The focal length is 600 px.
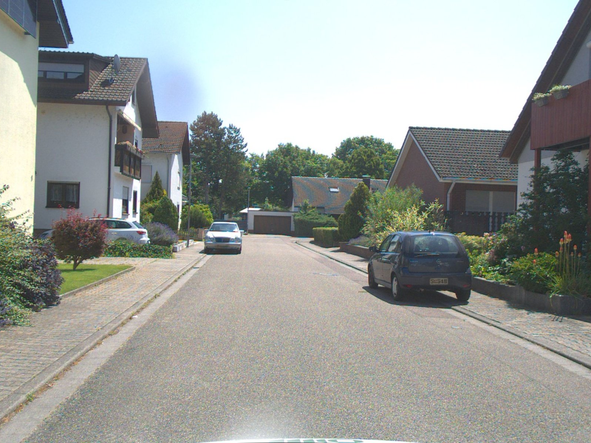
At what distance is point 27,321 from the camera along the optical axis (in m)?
8.24

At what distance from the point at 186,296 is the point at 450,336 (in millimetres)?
5657

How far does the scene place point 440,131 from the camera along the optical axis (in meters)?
31.4

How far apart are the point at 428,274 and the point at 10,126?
36.9 feet

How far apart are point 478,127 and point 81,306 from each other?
26750mm

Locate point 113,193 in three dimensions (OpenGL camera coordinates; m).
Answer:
(-8.43, 1.24, -27.43)

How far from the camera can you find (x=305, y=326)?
337 inches

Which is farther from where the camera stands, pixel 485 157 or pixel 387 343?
pixel 485 157

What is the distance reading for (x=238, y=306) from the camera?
409 inches

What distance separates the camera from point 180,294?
12054 millimetres

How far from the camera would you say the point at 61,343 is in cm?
698

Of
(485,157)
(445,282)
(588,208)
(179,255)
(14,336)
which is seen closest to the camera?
(14,336)

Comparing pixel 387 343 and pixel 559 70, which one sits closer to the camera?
pixel 387 343

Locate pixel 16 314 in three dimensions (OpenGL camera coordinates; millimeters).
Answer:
(-3868, -1227, -8192)

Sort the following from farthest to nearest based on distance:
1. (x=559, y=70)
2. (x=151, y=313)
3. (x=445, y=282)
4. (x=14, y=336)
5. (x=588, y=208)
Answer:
1. (x=559, y=70)
2. (x=588, y=208)
3. (x=445, y=282)
4. (x=151, y=313)
5. (x=14, y=336)

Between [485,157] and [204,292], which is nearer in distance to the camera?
[204,292]

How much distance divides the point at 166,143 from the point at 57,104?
67.8 feet

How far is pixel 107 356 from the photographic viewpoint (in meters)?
6.67

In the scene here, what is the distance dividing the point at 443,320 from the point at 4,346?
6.46 meters

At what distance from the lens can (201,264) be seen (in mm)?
20440

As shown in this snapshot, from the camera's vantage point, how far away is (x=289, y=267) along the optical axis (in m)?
20.0

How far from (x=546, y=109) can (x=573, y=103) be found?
1.30 metres

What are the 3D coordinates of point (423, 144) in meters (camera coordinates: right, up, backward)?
(6.36, 3.66, -29.75)
